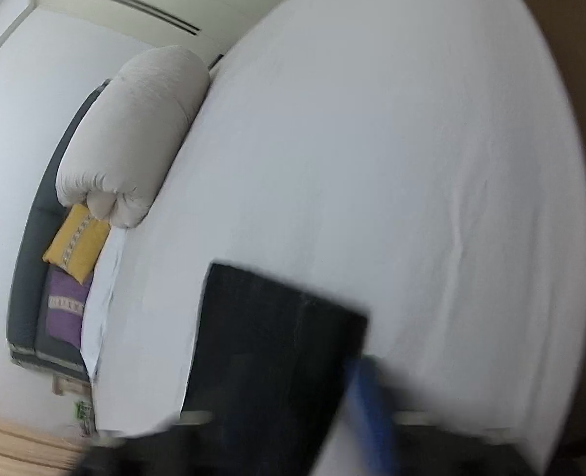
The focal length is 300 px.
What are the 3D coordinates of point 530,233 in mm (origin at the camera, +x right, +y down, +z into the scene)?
(111, -7, 110)

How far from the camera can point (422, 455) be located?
5.7cm

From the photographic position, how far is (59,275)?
53.83 inches

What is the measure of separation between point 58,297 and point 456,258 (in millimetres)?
1882

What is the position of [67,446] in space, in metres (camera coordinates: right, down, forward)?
(-1.563, 1.311, 1.237)

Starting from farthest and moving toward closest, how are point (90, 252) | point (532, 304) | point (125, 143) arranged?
point (90, 252) > point (125, 143) > point (532, 304)

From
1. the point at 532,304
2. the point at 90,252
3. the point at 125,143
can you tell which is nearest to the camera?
the point at 532,304

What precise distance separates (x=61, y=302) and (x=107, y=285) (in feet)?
1.442

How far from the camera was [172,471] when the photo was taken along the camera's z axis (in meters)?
0.051

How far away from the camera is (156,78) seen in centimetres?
79.2

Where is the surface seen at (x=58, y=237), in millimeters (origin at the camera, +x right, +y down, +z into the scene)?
(-1384, -68, 1401)

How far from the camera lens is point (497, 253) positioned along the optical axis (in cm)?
11.9

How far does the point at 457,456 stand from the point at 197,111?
103.6 centimetres

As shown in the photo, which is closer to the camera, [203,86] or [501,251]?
[501,251]

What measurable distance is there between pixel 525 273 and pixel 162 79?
1005mm

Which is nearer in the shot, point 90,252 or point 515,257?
point 515,257

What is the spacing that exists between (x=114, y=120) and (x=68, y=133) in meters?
1.360

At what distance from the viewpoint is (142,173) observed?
810 mm

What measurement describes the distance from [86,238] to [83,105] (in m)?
1.051

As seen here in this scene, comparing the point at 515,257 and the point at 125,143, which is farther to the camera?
the point at 125,143

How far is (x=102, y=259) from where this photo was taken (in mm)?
1397

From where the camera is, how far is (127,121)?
772 millimetres

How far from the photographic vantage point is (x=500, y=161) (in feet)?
0.438
